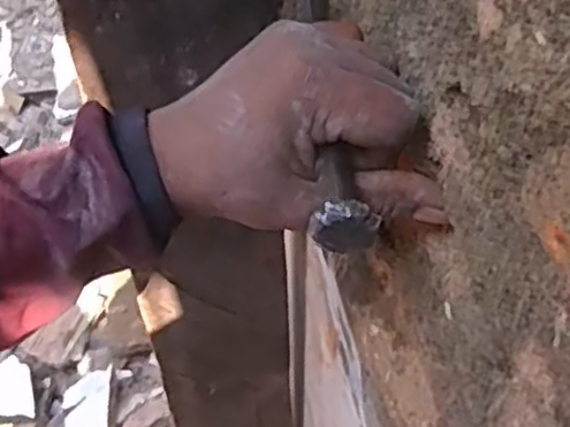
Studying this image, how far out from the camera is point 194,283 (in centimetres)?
58.7

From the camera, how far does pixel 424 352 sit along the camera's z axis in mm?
381

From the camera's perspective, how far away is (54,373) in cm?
156.0

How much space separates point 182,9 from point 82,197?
141mm

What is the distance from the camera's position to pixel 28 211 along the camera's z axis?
0.315m

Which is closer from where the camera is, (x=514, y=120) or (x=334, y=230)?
(x=514, y=120)

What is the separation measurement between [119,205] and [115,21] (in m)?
0.136

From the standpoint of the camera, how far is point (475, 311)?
306 mm

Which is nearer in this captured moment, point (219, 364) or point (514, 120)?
point (514, 120)

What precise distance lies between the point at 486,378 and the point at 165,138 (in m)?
0.161

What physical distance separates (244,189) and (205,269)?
0.267 metres

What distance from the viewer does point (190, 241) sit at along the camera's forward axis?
1.795 feet

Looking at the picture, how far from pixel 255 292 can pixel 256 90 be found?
0.323 meters

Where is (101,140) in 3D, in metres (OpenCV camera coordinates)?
(-0.076, -0.030, 0.318)

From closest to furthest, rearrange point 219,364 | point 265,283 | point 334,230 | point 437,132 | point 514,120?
point 514,120 < point 334,230 < point 437,132 < point 265,283 < point 219,364

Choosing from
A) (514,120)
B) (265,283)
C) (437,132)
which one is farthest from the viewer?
(265,283)

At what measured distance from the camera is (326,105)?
0.974ft

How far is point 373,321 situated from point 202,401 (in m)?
0.301

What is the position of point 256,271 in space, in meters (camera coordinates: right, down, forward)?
(-0.023, 0.043, 0.589)

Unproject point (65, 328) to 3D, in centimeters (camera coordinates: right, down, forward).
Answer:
(-44.8, 23.3, 156.3)

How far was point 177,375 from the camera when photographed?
2.190ft

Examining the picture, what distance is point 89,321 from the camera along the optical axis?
1.563 meters
